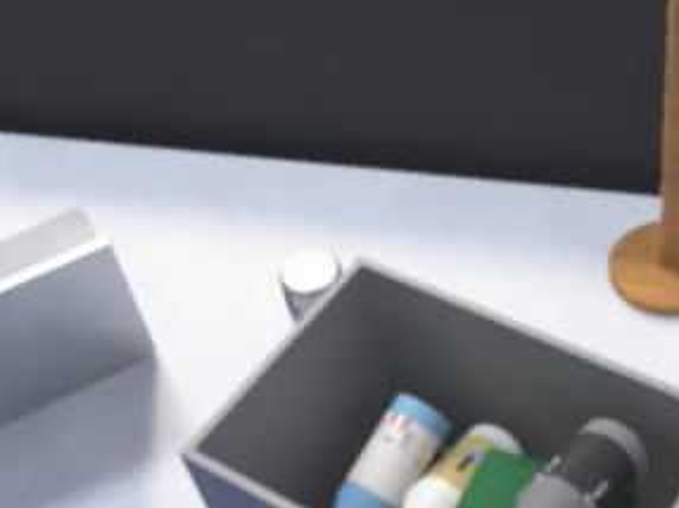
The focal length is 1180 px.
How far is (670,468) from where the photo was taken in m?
0.787

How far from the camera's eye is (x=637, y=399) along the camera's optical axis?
2.486 feet

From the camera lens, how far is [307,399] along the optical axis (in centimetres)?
86.3

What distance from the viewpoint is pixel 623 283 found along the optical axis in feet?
3.529

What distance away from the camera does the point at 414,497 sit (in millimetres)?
816

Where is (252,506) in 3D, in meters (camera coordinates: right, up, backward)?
(-0.056, -0.162, -0.754)

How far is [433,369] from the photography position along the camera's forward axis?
898mm

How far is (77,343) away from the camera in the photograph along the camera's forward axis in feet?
3.428

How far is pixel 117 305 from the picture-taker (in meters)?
1.024

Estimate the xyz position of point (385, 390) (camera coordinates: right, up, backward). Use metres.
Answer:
(0.037, -0.111, -0.957)

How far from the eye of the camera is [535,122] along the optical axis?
119.1cm
